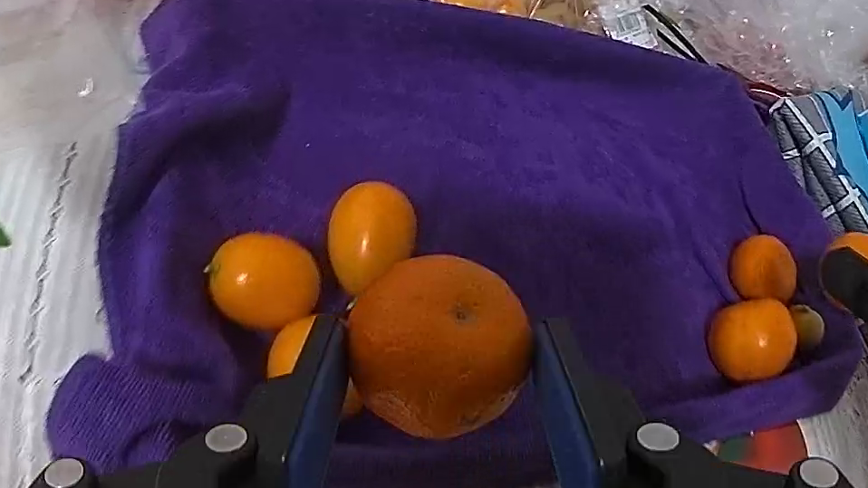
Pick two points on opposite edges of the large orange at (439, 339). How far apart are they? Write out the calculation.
Actual span: about 4.0 cm
Edges: (439, 255), (439, 437)
Span in pixels = 437 - 255 = 182 px
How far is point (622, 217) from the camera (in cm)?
26.5
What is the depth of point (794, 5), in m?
0.42
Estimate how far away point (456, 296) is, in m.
0.11
